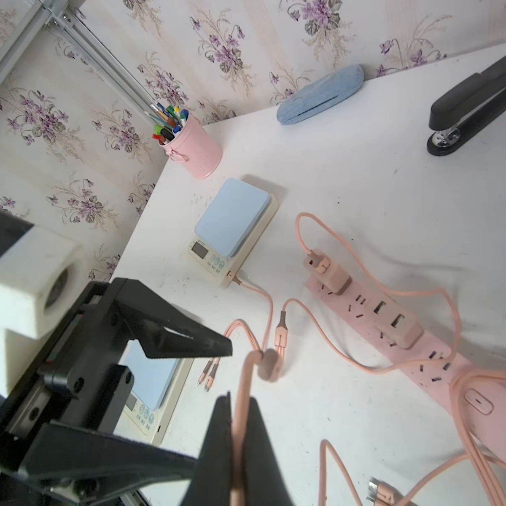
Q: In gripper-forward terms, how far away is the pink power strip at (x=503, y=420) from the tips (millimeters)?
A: About 82 mm
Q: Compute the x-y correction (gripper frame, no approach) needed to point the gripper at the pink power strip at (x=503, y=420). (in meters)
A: 0.207 m to the right, then 0.121 m down
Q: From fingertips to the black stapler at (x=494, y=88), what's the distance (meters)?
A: About 0.428 m
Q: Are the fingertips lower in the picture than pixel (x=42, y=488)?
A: No
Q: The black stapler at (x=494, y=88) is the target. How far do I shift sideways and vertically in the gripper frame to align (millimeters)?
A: 288 mm to the right, then 98 mm up
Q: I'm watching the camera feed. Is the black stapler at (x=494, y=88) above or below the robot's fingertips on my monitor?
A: Above
